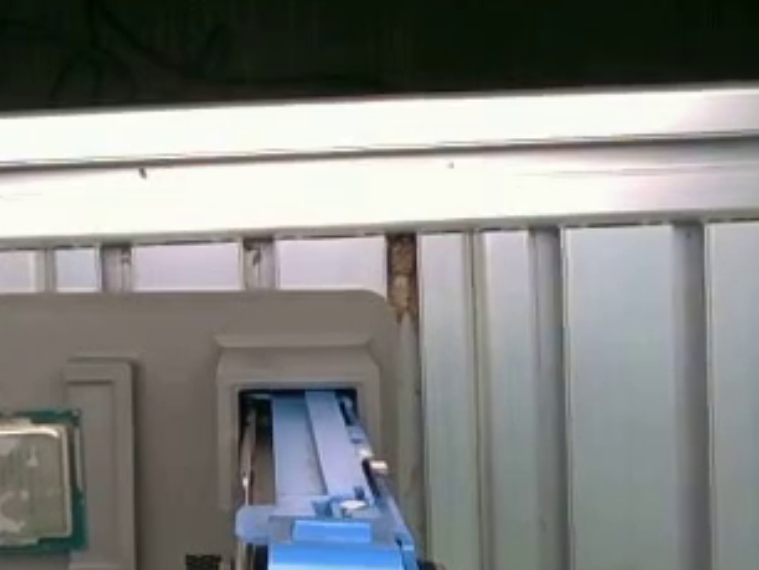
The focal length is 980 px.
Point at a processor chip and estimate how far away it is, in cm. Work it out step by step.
Position in the image: (8, 462)
Opposite edges: (7, 417), (15, 546)
Size in the image = √((15 - 7)² + (546 - 417)²) = 129 px
True size ≈ 3.4 cm
Depth = focal length · true size / size in the image = 980 · 3.4 / 129 = 25.8 cm
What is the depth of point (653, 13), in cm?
109.5
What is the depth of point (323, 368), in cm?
24.3
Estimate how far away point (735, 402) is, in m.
0.276
